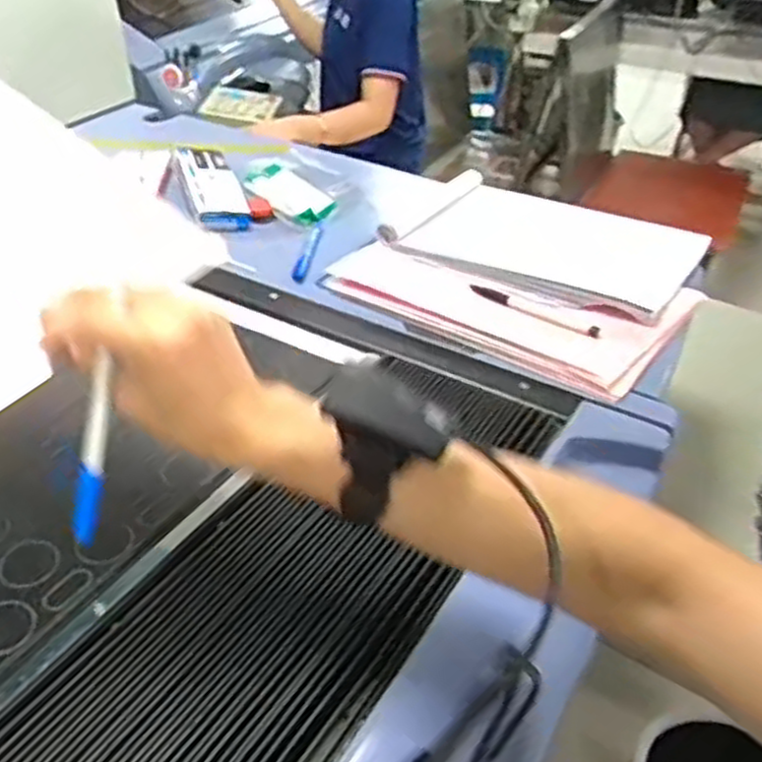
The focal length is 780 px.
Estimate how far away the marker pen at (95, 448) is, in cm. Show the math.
Edges: (103, 350), (82, 547)
Real size parallel to the image plane ~ 11.5 cm
Size in pixels = sqrt((103 - 82)**2 + (547 - 350)**2) = 198 px
Distance from the camera = focal length * real size / size in pixels = 780 * 11.5 / 198 = 45.3 cm
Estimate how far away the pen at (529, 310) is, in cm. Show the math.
Edges: (470, 284), (600, 332)
Real size parallel to the image plane ~ 13.5 cm
Size in pixels = sqrt((600 - 470)**2 + (332 - 284)**2) = 139 px
Distance from the camera = focal length * real size / size in pixels = 780 * 13.5 / 139 = 75.8 cm
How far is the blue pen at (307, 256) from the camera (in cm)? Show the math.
Edges: (323, 223), (294, 282)
Real size parallel to the image plane ~ 7.4 cm
Size in pixels = sqrt((323 - 294)**2 + (282 - 223)**2) = 66 px
Distance from the camera = focal length * real size / size in pixels = 780 * 7.4 / 66 = 87.5 cm
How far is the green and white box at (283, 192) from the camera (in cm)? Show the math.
Edges: (248, 165), (325, 218)
Real size parallel to the image plane ~ 12.4 cm
Size in pixels = sqrt((325 - 248)**2 + (218 - 165)**2) = 93 px
Distance from the camera = focal length * real size / size in pixels = 780 * 12.4 / 93 = 104.0 cm
